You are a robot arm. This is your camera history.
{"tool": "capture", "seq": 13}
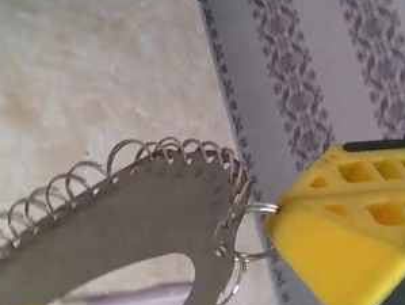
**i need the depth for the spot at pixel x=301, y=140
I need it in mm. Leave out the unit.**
772

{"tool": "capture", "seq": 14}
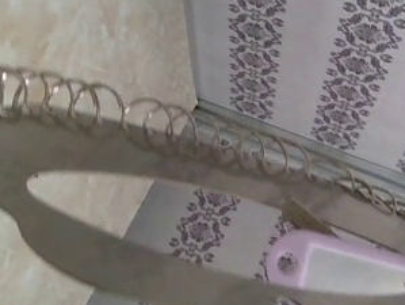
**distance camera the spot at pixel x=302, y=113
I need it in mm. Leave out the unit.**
769

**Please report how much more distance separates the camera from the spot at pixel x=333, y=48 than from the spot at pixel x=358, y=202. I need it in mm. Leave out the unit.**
454

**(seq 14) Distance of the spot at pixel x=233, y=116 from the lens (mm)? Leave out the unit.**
847

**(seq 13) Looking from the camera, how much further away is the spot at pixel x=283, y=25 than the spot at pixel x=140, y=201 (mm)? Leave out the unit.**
598

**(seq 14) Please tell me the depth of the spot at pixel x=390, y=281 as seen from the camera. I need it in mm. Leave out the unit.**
149

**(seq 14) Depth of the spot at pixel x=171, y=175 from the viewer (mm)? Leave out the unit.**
183

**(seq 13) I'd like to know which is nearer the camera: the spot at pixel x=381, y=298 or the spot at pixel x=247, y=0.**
spot at pixel x=381, y=298

